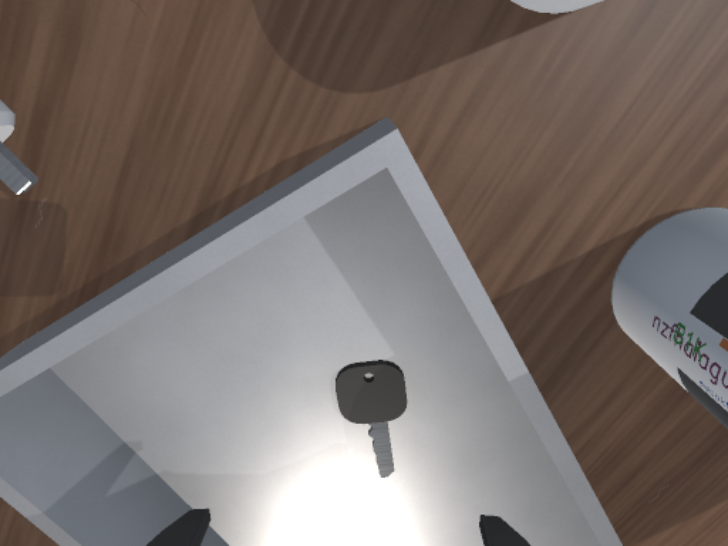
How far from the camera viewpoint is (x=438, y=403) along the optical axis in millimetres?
177

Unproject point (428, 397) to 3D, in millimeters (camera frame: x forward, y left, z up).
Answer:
(176, -25, -48)

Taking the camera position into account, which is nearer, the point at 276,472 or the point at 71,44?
the point at 71,44

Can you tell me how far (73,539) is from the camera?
0.148 meters

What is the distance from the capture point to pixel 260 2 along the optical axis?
0.420 ft

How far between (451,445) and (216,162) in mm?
139

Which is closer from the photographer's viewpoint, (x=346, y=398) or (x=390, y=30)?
(x=390, y=30)

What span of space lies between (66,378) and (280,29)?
0.147 meters

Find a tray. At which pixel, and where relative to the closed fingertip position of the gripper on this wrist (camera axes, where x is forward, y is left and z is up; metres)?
[266, 384], offset (0.050, 0.032, 0.023)

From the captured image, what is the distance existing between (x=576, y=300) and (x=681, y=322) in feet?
0.137

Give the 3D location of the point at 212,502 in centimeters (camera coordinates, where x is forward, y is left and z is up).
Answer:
(19.6, 6.5, -9.9)

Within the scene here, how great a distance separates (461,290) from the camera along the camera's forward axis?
0.377 ft

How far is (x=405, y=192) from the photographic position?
10.5 centimetres

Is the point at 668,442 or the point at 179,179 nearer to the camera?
the point at 179,179

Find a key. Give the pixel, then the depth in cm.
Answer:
(373, 403), 17.3 cm

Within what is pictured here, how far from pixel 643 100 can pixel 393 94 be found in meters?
0.076

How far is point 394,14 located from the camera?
0.129 m

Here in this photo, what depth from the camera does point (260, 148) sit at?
0.469 feet

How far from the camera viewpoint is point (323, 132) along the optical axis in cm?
14.1
